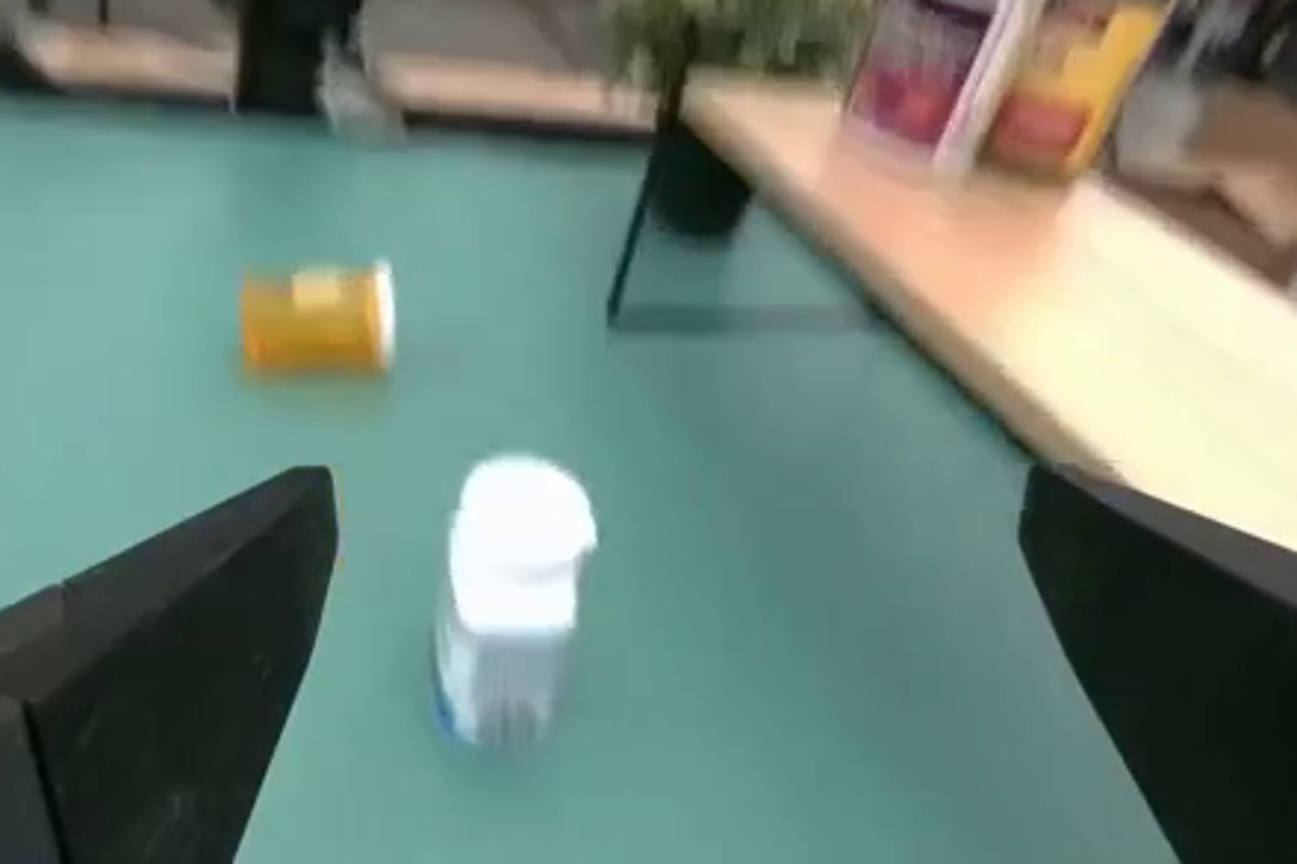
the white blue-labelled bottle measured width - 4.1 cm
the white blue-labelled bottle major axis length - 9.3 cm
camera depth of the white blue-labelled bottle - 27.8 cm
